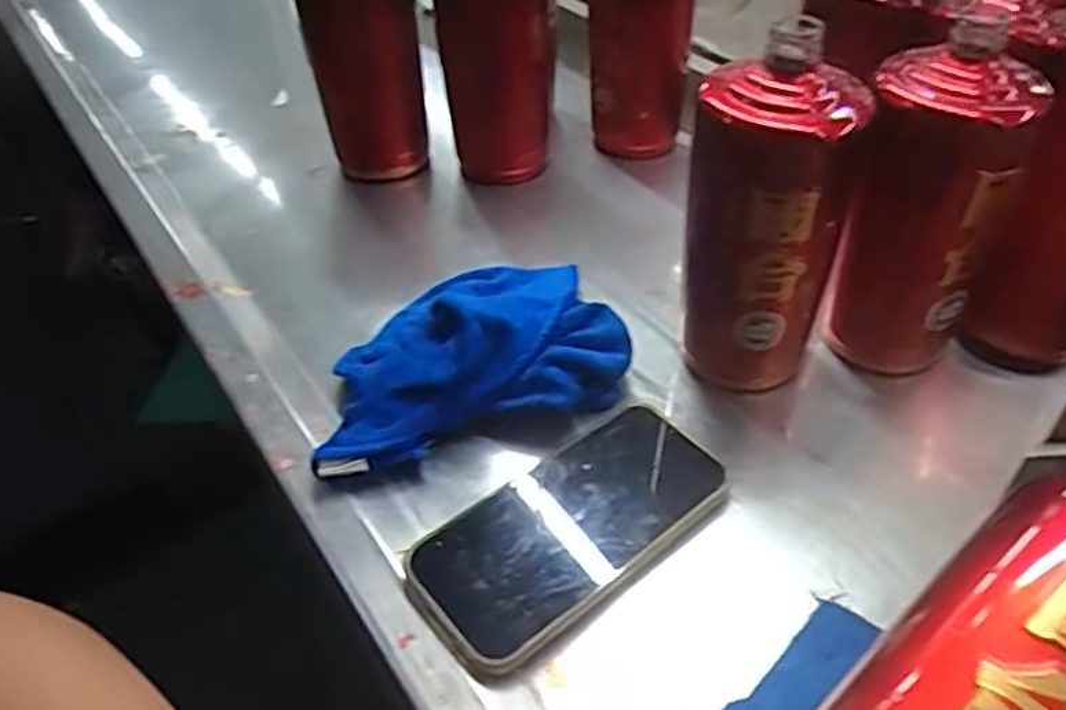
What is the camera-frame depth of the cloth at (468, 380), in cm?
46.2
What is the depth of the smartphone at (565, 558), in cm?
38.0
